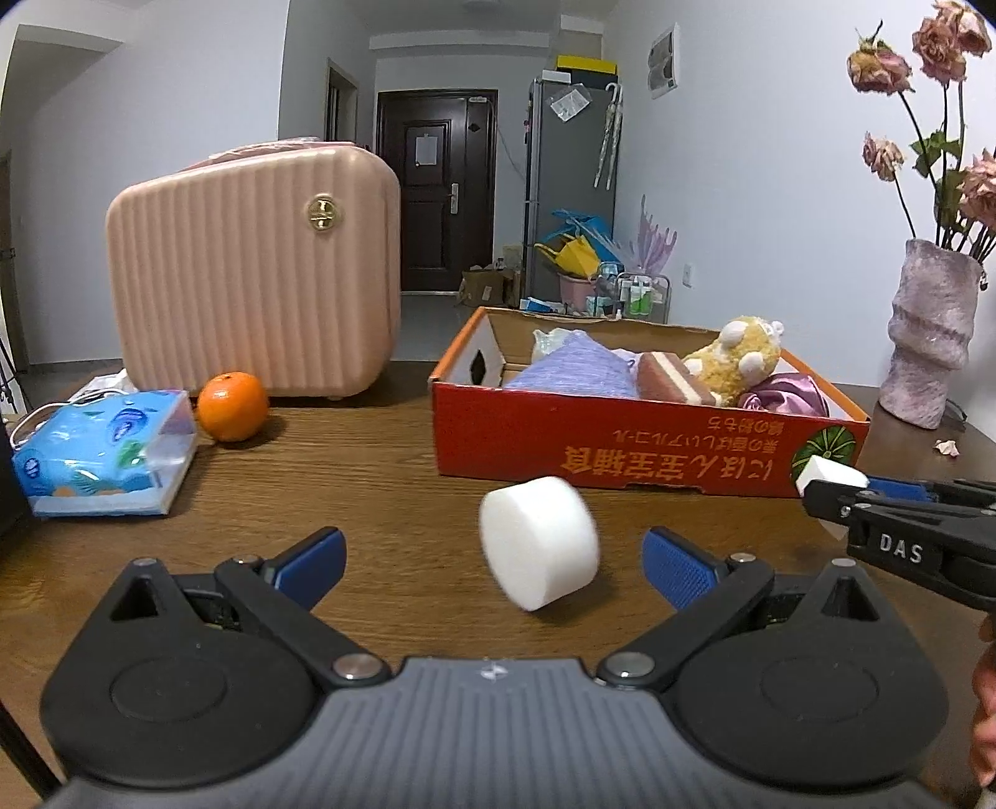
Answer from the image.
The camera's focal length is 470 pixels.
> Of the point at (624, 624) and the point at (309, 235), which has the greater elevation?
the point at (309, 235)
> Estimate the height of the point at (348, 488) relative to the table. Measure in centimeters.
0.0 cm
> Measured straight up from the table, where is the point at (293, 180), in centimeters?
20.8 cm
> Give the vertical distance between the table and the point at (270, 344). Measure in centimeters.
6.5 cm
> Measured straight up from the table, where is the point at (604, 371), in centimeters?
7.5 cm
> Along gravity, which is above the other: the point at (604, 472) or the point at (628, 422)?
the point at (628, 422)
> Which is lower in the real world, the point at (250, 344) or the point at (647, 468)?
the point at (647, 468)
